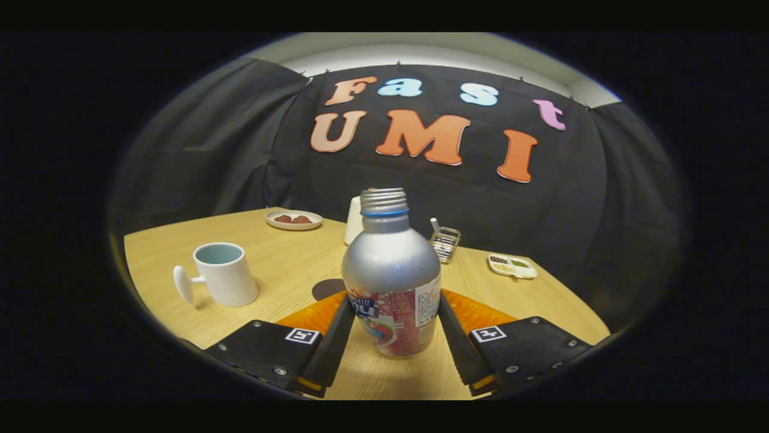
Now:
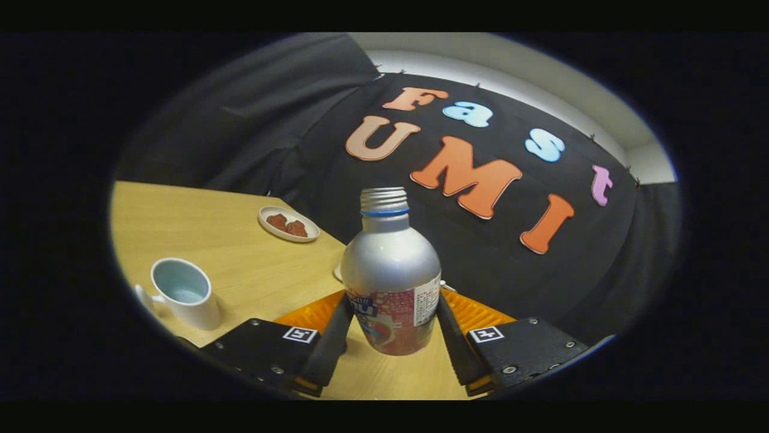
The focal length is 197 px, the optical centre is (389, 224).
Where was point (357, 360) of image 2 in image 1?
hidden
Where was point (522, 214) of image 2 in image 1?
[488, 152]
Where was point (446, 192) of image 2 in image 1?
[412, 154]
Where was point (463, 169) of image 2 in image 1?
[417, 132]
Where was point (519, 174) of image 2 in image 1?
[467, 122]
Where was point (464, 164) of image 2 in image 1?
[416, 127]
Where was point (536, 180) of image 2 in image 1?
[485, 122]
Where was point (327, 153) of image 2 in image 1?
[299, 157]
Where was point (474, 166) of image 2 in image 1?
[425, 126]
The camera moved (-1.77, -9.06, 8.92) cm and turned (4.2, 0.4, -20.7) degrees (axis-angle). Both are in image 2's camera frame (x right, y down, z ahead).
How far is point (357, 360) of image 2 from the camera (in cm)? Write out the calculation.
Same point in image 1: hidden, so can't triangulate
Estimated depth ≈ 23.7 cm
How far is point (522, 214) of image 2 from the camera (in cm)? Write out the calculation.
Same point in image 1: (488, 152)
Lens distortion: too large to triangulate
Estimated depth ≈ 61.6 cm
